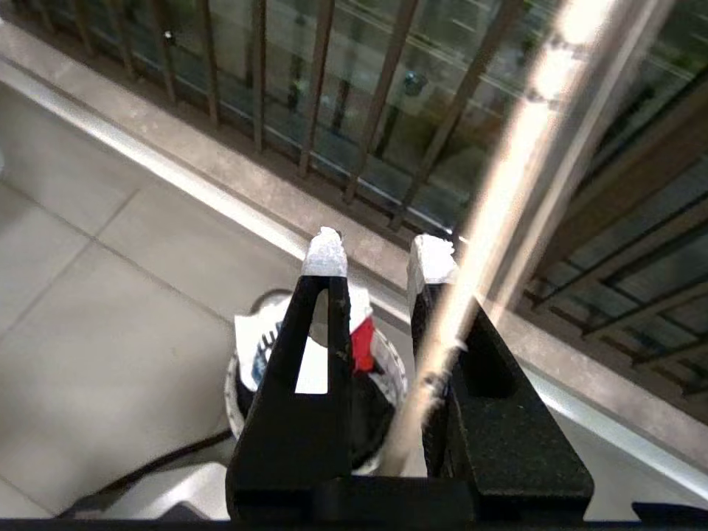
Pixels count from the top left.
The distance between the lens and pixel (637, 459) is 127.8 centimeters.
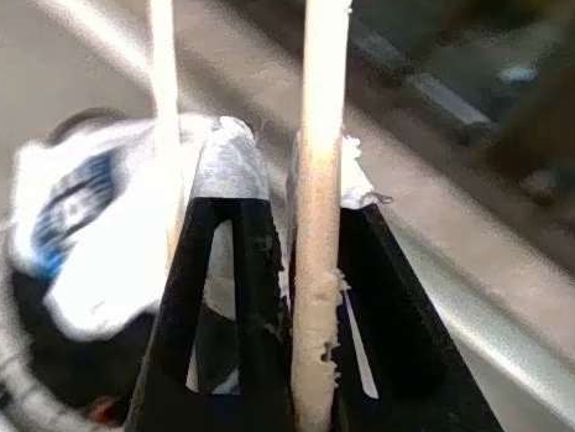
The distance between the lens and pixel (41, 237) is 92.7 centimeters.
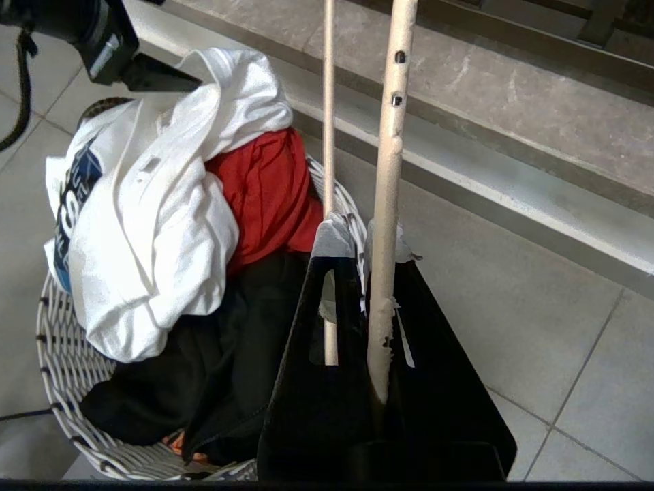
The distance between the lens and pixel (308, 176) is 44.7 centimeters.
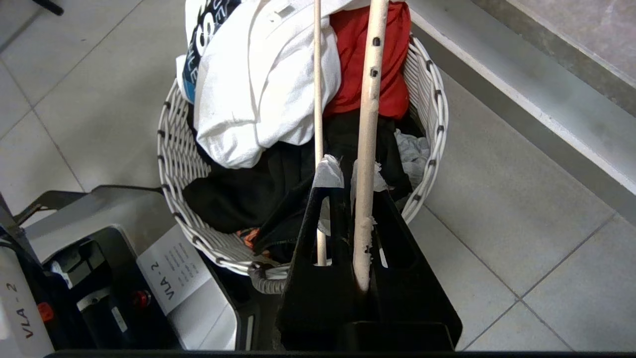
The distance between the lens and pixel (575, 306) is 56.7 centimeters.
